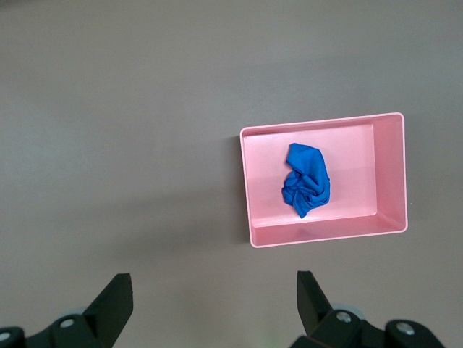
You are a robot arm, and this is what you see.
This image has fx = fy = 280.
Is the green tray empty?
The tray is pink, and not empty.
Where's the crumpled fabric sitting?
Inside the rectangular tray.
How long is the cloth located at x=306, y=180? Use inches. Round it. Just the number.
6
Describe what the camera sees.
A crumpled blue cloth lies in a pink rectangular tray on a plain grey surface, with two black gripper fingers at the bottom edge.
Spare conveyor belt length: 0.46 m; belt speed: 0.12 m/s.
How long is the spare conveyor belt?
0.46 m
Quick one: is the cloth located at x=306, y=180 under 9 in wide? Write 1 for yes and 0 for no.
1
